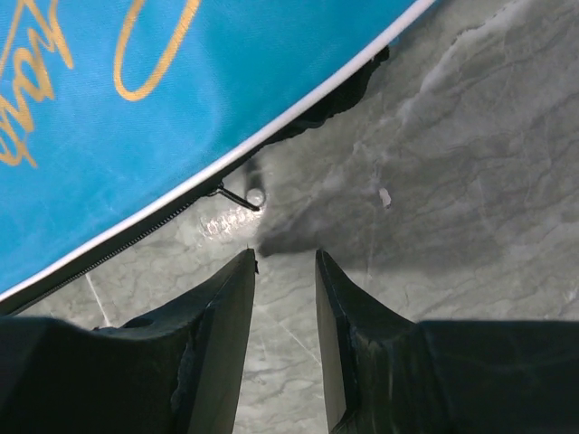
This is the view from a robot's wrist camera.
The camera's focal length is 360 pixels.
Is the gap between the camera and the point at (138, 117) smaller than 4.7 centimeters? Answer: no
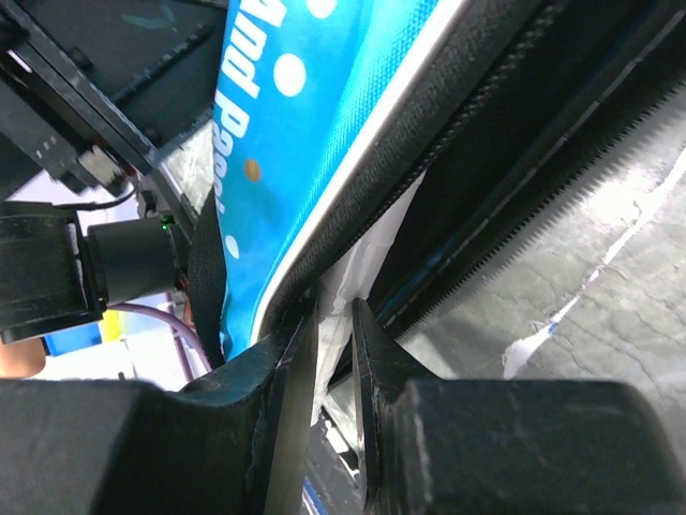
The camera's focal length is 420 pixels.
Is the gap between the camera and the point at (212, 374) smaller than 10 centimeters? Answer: yes
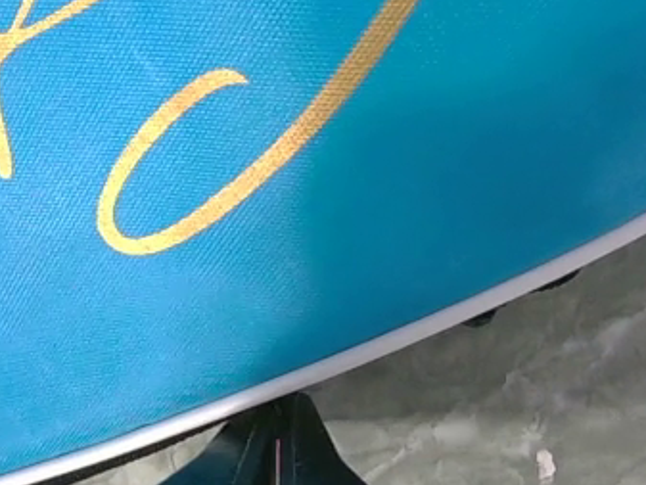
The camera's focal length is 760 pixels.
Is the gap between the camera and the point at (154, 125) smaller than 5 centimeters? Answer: no
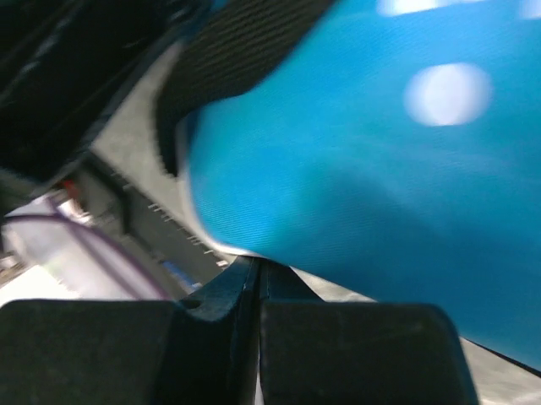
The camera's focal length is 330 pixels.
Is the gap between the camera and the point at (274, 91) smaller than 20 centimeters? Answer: yes
